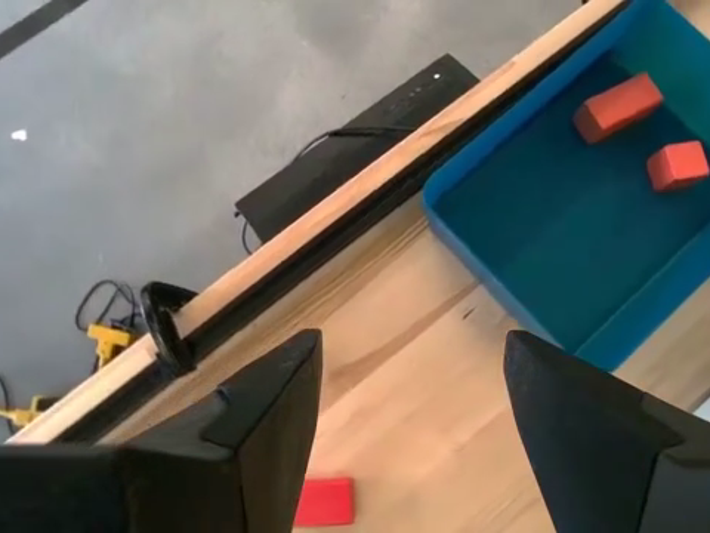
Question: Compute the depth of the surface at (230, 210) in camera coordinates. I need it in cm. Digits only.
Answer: 131.9

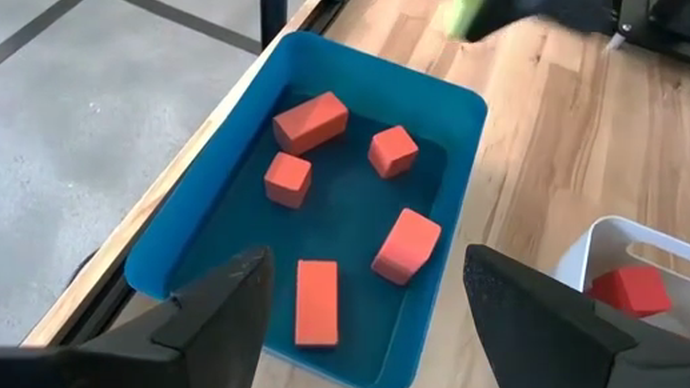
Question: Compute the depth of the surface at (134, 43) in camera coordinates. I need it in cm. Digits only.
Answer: 157.8

